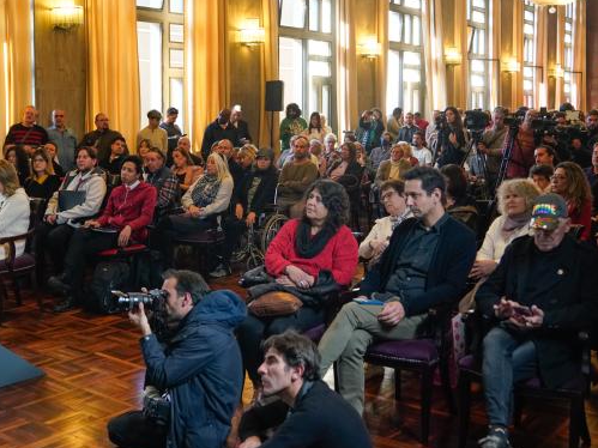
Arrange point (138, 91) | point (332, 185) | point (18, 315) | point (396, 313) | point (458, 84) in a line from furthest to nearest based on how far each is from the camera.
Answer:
point (458, 84) > point (138, 91) > point (18, 315) > point (332, 185) > point (396, 313)

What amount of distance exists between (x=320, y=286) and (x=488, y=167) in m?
4.81

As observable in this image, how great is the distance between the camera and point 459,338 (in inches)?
146

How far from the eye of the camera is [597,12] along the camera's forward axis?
20695 millimetres

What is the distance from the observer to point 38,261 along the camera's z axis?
6.38 m

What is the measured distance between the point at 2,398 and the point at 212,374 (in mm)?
1567

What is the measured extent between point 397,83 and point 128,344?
10348 mm

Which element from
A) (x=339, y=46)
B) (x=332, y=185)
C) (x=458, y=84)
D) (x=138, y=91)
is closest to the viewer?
(x=332, y=185)

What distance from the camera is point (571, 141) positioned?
8.04m

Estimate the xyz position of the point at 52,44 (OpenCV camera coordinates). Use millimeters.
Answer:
(-2577, -1874, 8967)

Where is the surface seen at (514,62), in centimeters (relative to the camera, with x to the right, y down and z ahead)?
(467, -349, 1783)

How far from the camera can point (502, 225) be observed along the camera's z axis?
4.39 m

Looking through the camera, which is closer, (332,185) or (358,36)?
(332,185)

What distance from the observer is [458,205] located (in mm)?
5362

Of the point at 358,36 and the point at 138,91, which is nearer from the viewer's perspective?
the point at 138,91

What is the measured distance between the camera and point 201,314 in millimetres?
3322

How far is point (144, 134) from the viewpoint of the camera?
30.7 feet

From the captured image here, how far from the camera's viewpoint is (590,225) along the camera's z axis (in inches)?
192

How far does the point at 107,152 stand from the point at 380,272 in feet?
17.1

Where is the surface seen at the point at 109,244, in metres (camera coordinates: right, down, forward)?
(-1.39, 0.16, 6.22)

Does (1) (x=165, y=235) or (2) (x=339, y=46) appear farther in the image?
(2) (x=339, y=46)

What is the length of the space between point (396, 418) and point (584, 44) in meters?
18.7

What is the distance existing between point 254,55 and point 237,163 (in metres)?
3.60
